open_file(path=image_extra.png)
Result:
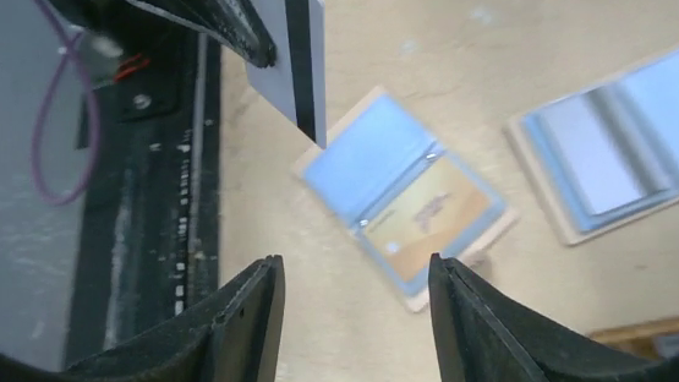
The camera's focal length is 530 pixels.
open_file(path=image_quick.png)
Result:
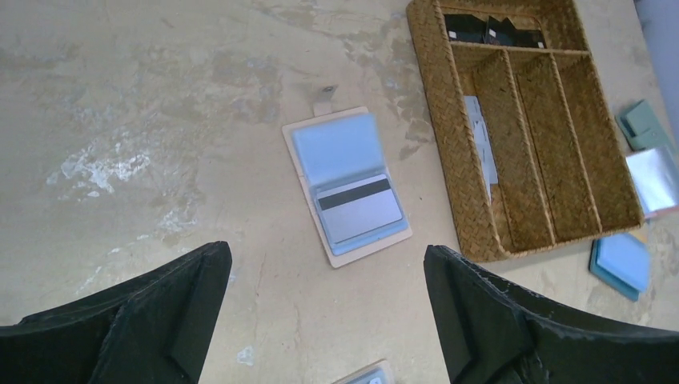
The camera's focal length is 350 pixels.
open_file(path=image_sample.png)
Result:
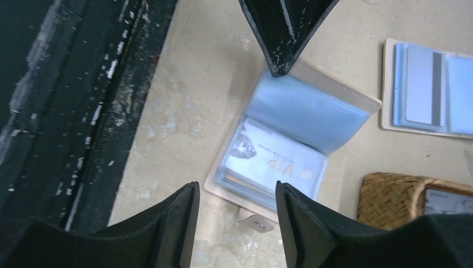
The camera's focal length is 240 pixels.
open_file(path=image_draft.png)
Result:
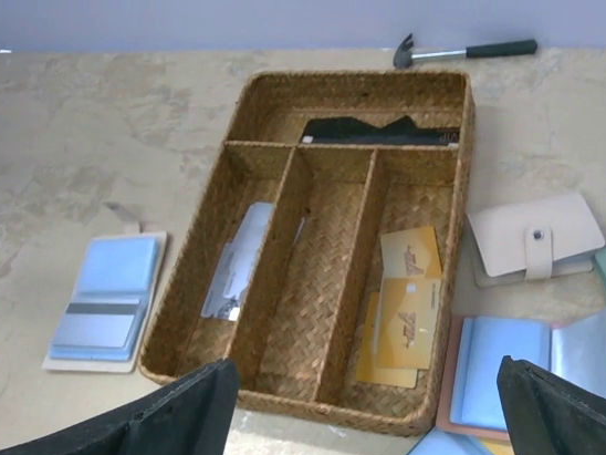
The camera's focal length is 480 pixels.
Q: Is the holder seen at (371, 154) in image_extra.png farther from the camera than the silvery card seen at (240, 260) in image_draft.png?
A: No.
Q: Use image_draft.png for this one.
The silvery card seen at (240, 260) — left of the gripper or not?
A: Yes.
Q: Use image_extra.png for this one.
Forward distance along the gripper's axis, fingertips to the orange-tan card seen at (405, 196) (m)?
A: 0.200
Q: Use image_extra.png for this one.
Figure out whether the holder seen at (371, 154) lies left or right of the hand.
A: right
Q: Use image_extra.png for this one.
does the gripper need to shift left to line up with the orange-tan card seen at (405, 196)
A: No.
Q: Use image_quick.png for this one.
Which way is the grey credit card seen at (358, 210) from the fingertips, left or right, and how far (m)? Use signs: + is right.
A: 0.024
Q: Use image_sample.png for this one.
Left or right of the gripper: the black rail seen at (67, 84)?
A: left
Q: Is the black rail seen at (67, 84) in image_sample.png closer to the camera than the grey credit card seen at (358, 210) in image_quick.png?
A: Yes.
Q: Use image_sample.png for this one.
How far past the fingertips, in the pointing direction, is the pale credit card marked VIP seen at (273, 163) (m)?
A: 0.064
